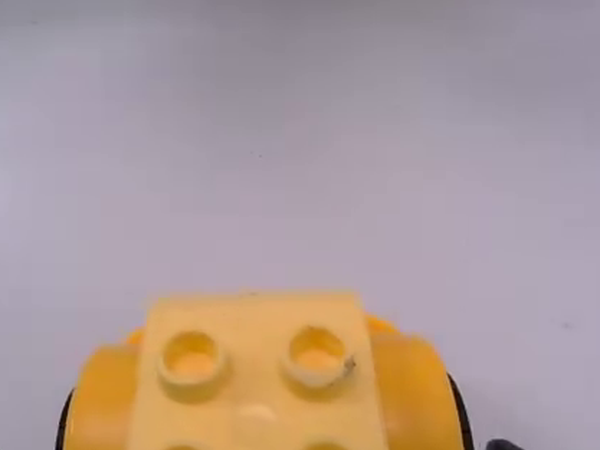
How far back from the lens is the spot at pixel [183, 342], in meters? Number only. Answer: 0.08
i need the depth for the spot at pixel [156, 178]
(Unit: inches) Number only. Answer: 7
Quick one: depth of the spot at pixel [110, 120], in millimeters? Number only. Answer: 196
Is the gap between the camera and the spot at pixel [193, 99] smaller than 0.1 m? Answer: no
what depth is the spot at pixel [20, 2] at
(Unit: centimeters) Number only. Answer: 28
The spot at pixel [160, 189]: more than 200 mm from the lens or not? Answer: no
